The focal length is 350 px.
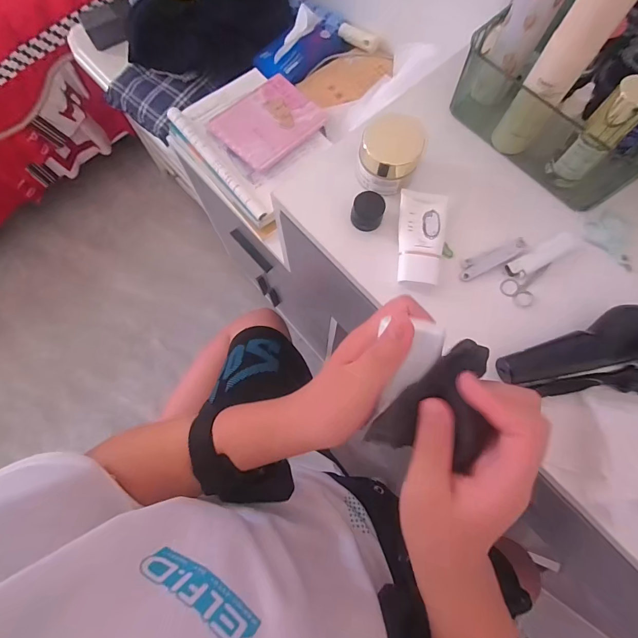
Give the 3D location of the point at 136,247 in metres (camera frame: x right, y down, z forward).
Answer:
(-0.667, -0.261, 1.284)

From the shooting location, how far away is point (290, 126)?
1.952 feet

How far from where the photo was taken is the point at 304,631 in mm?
197

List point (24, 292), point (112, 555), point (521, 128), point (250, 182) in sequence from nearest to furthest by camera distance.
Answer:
1. point (112, 555)
2. point (521, 128)
3. point (250, 182)
4. point (24, 292)

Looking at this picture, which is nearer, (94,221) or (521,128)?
(521,128)

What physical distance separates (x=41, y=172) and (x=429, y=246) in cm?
125.9

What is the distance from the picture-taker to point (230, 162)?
0.577 m

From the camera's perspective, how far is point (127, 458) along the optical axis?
0.293 meters

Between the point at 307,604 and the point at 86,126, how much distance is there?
52.31 inches

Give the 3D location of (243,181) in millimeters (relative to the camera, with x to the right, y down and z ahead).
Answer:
(-122, -224, 571)

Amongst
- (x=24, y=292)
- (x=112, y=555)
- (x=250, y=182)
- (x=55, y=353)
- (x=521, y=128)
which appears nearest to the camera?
(x=112, y=555)

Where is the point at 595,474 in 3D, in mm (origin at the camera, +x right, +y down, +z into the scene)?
(231, 130, 293)

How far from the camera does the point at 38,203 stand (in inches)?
44.64

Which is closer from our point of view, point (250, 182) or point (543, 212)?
point (543, 212)

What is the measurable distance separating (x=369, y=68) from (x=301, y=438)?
0.699 m

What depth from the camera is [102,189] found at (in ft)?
4.081

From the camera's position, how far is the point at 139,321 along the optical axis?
1.247 m

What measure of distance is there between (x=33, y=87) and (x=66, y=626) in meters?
1.250

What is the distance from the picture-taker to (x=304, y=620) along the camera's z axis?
0.203 m

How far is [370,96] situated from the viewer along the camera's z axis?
1.975 ft

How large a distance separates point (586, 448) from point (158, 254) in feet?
4.371

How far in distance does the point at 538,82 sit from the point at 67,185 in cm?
134.5

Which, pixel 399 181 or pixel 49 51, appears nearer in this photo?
pixel 399 181
